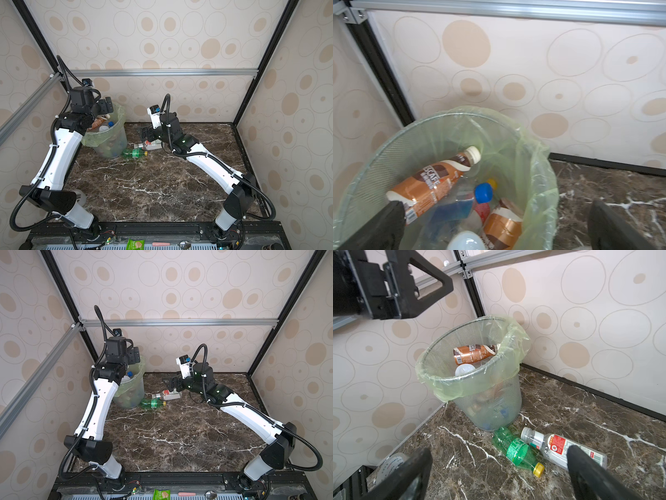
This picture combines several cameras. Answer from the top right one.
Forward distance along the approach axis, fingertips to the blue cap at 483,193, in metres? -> Estimated 0.173 metres.
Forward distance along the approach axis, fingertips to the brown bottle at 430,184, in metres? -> Estimated 0.152 metres.
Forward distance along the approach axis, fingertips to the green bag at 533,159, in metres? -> Estimated 0.133 metres.
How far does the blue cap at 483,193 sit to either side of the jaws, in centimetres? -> Roughly 2.1 centimetres to the left.
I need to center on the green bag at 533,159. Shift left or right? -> It's right for the green bag at 533,159.
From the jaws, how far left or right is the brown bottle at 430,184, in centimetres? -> About 10.4 centimetres to the left, I think.
